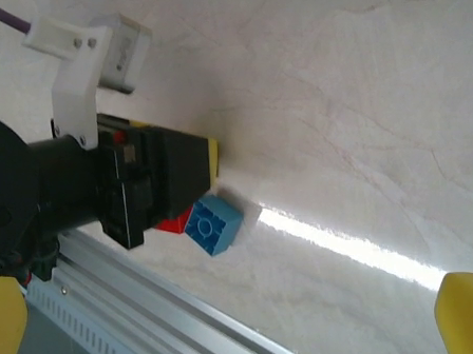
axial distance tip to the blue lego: 6.9 inches
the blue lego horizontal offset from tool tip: left 0.3 inches
